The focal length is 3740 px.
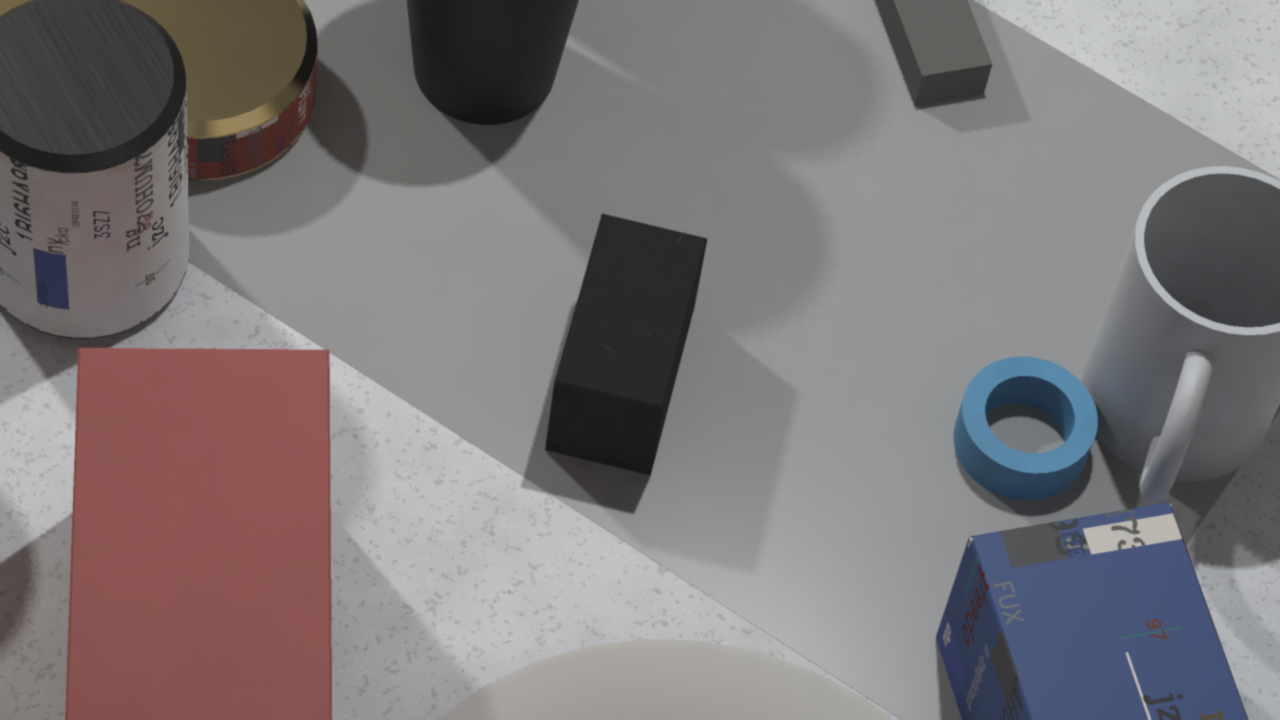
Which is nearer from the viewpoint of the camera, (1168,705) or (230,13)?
(1168,705)

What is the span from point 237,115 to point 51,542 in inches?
6.71

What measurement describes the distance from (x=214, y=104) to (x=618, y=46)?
0.539 ft

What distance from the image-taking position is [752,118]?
1.398 m

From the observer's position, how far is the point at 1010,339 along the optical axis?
1.355m

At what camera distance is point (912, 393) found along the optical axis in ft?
4.393

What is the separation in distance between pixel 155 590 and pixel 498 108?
290 millimetres

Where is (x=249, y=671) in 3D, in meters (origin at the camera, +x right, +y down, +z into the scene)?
(-0.119, 0.095, 1.144)

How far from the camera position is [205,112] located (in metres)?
1.333

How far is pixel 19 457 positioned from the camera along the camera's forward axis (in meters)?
1.291

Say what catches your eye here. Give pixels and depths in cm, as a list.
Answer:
- can (90, 167): 122.9 cm

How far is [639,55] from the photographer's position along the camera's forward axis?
55.46 inches

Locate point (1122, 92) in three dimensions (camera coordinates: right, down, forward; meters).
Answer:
(0.183, -0.102, 1.420)

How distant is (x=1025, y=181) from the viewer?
1.394 meters

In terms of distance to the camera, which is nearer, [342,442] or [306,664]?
[306,664]

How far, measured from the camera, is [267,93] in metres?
1.340

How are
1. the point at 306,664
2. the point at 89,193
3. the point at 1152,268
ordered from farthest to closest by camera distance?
the point at 1152,268 → the point at 89,193 → the point at 306,664

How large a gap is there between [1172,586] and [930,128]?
0.250m
